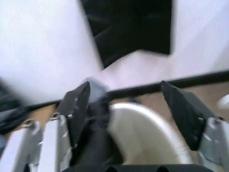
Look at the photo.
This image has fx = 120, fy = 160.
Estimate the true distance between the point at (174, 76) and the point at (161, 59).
Approximately 11.1 cm.
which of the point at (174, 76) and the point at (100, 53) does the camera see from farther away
The point at (174, 76).
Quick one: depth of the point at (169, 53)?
Approximately 42.1 cm.
